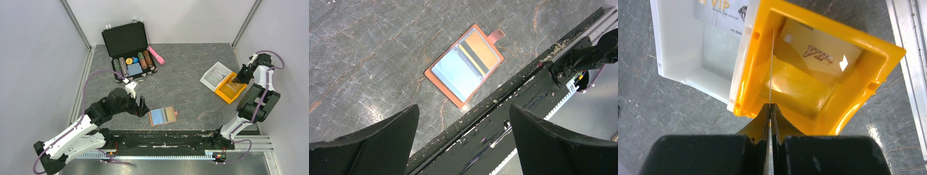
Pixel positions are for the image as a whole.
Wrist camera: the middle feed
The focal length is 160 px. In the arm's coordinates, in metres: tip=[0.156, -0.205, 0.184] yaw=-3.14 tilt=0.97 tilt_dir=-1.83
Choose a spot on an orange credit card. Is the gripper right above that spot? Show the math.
Orange credit card: pixel (484, 49)
Where the gripper would land: (432, 101)
Error right in the image ≈ 0.109 m
Error up in the image ≈ 0.112 m
Image right, in the arm's axes = (cos(yaw), sin(yaw)) = (cos(-3.14), sin(-3.14)) = (-1.000, -0.002)
Image up, in the arm's axes = (-sin(yaw), cos(yaw)) = (0.002, -1.000)
Move = error right × image right + error up × image up = 0.109 × (-1.000, -0.002) + 0.112 × (0.002, -1.000) = (-0.109, -0.112) m
New position = tip + move = (0.156, -0.205) + (-0.109, -0.112) = (0.047, -0.317) m
Length of the move = √((-0.109)² + (-0.112)²) = 0.156 m
Lined up (within 0.02 m)? 0.156 ≥ 0.02, so no
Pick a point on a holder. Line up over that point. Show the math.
Holder: pixel (465, 72)
Where the gripper would land: (432, 101)
Error right in the image ≈ 0.064 m
Error up in the image ≈ 0.058 m
Image right, in the arm's axes = (cos(yaw), sin(yaw)) = (cos(-3.14), sin(-3.14)) = (-1.000, -0.002)
Image up, in the arm's axes = (-sin(yaw), cos(yaw)) = (0.002, -1.000)
Move = error right × image right + error up × image up = 0.064 × (-1.000, -0.002) + 0.058 × (0.002, -1.000) = (-0.064, -0.058) m
New position = tip + move = (0.156, -0.205) + (-0.064, -0.058) = (0.092, -0.263) m
Length of the move = √((-0.064)² + (-0.058)²) = 0.086 m
Lined up already (within 0.02 m)? 0.086 ≥ 0.02, so no
